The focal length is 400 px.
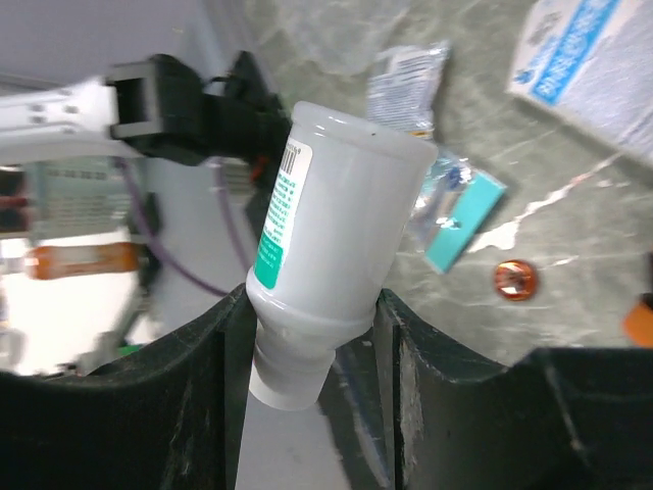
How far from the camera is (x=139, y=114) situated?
341 millimetres

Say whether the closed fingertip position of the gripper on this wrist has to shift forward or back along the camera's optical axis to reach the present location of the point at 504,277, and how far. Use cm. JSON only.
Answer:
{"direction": "forward", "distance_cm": 10.5}

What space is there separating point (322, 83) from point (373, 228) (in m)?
0.307

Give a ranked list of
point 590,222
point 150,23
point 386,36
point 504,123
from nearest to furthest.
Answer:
1. point 590,222
2. point 504,123
3. point 386,36
4. point 150,23

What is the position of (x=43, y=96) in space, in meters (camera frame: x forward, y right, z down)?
(0.347, -0.254, -0.127)

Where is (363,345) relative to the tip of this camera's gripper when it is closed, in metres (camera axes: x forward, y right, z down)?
(0.208, 0.029, 0.075)

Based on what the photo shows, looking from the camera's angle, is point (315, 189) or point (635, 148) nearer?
point (315, 189)

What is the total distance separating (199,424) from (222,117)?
1.165 feet

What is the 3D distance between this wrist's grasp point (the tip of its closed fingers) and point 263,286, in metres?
0.033

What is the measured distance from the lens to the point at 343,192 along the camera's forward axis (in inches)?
4.17

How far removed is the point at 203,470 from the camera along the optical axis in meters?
0.081

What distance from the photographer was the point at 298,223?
4.42 inches

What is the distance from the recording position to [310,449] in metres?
0.419

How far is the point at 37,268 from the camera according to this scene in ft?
2.402

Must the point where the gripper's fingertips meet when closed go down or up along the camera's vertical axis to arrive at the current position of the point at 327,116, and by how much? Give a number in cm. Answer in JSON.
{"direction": "up", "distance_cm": 4.9}

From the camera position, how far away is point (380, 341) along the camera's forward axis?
12.8cm

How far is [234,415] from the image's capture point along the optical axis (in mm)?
106

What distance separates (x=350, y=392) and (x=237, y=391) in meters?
0.281

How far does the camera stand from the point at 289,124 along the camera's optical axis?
42.2 cm

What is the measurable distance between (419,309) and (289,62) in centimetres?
28.4

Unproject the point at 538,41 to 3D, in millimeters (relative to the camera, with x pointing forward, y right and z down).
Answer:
(221, 114, -112)

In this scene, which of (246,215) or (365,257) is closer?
(365,257)

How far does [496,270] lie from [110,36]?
0.634 metres

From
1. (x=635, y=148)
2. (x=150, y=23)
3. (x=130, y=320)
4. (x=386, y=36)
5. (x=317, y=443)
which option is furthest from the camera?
(x=130, y=320)

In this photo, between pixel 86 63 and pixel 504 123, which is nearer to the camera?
pixel 504 123

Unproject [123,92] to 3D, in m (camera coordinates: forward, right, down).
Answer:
(0.343, -0.182, -0.129)

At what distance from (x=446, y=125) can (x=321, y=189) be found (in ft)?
0.684
